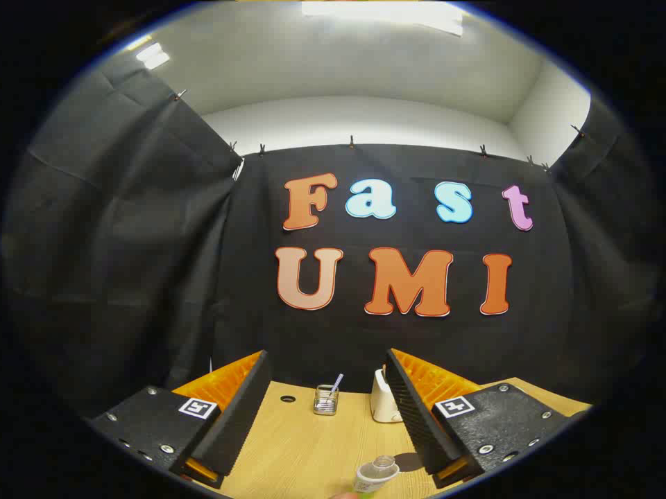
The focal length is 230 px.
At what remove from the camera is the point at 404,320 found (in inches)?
32.42

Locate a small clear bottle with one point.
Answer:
[376, 475]

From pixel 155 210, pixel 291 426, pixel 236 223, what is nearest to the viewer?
pixel 291 426

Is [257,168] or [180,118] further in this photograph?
[257,168]

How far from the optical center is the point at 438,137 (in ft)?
5.567

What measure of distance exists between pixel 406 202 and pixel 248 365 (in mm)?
1020

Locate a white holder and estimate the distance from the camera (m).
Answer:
(385,402), 0.484 m

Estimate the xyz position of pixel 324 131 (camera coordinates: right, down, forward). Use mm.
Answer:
(-74, -1217, 1781)

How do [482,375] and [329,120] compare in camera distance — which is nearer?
[482,375]

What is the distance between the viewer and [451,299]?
820 millimetres

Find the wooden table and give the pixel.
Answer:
(296, 444)

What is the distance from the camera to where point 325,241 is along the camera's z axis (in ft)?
3.251

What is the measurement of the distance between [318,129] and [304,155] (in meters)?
0.848

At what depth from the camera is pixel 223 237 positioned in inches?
41.64

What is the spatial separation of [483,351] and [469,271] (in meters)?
0.417

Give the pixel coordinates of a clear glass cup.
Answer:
(325, 400)

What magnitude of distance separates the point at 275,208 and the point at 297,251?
304mm

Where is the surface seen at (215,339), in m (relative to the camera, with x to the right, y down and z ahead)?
(-0.549, 0.479, 0.879)

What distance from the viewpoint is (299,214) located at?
106.7 centimetres

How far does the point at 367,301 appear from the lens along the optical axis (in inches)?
34.27

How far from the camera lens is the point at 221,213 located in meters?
1.089
